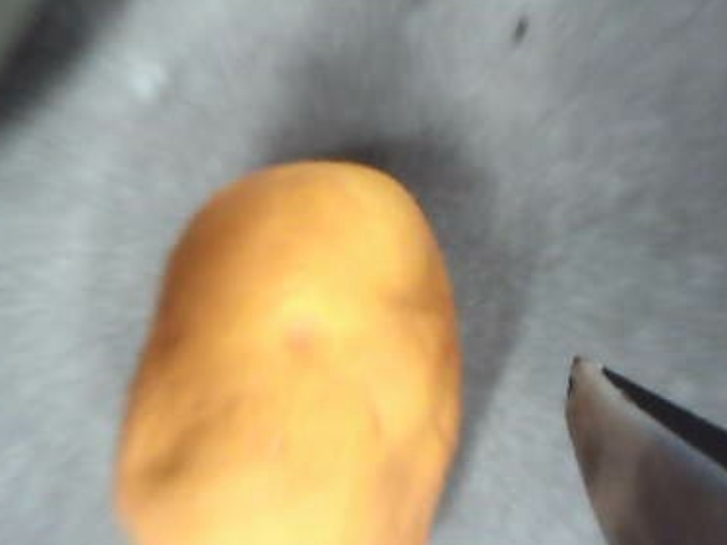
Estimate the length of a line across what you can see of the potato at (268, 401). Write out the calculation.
Actual size ≈ 6.0 cm
Opposite edges: (134, 378), (459, 434)
Size in pixels = √((459 − 134)² + (434 − 378)²) = 330 px
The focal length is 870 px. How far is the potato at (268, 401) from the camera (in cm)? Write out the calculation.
Depth = focal length × actual size ÷ size in pixels = 870 × 6.0 ÷ 330 = 15.8 cm
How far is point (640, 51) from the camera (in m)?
0.20
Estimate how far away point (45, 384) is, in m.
0.21
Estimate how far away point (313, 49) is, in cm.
20.9
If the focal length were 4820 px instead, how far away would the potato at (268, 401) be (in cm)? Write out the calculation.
Depth = focal length × actual size ÷ size in pixels = 4820 × 6.0 ÷ 330 = 87.6 cm
